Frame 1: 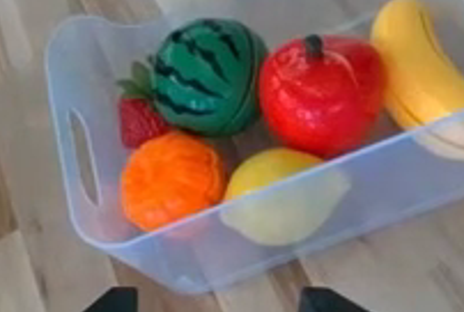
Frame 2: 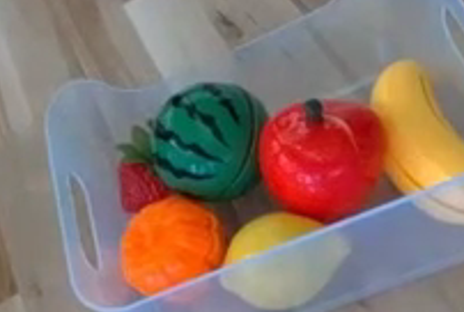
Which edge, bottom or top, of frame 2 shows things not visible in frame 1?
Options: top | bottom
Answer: top
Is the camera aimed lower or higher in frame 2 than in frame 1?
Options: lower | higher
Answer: higher
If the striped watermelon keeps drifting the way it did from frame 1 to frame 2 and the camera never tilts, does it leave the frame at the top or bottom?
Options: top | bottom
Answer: bottom
